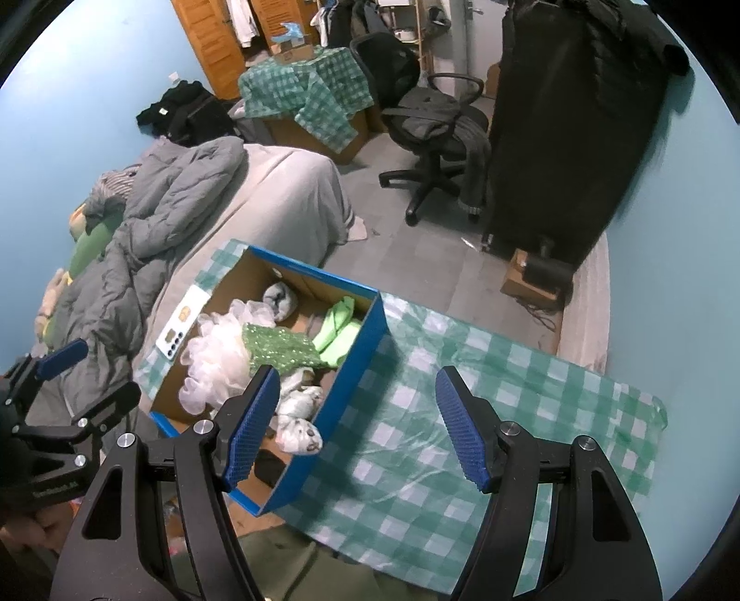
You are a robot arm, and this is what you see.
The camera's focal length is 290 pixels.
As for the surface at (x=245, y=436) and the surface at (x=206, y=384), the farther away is the surface at (x=206, y=384).
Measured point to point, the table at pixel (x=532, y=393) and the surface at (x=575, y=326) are 768 mm apart.
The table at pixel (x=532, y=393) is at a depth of 342 mm.
